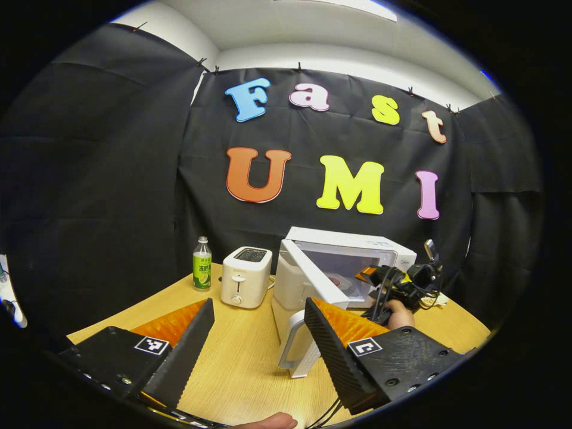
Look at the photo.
**Guess how far the green-labelled bottle @ x=202, y=272 is from the lens. Round it.**
0.50m

**The white toaster @ x=245, y=277 — depth? Round it.**
0.45m

**Is point x=375, y=156 in excess of 0.5m from the lens?**
yes

**What is the distance between the camera and point x=381, y=126? Round it.**
0.86m

**What is the depth value of point x=221, y=92? Round it.**
0.86m

**distance from the white toaster @ x=245, y=277 to point x=221, y=92? Round it.**
1.13m

